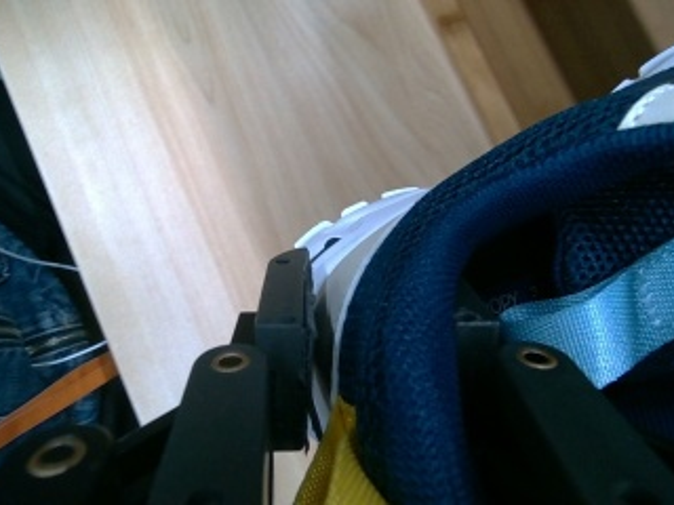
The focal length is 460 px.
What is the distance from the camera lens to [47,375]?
29.2 cm

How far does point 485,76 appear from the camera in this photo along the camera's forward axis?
1.148 feet

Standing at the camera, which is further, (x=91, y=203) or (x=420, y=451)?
(x=91, y=203)

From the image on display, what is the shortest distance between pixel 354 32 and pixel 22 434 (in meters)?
0.347

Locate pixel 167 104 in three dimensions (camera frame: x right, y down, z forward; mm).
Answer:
(-119, -104, 316)

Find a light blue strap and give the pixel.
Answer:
[649,293]

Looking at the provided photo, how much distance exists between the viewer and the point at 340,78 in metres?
0.339

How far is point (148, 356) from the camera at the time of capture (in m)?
0.289

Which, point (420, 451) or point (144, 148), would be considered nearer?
point (420, 451)

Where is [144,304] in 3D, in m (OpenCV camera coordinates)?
(-0.126, 0.034, 0.294)

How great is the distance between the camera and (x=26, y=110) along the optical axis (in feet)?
0.986

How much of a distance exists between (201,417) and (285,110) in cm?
29.8

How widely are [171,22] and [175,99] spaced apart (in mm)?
61

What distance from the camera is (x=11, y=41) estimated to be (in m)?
0.306

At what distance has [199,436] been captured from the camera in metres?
0.055

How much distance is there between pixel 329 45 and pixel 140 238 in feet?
0.647

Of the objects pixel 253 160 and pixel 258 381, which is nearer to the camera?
pixel 258 381

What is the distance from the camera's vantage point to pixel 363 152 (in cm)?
33.3
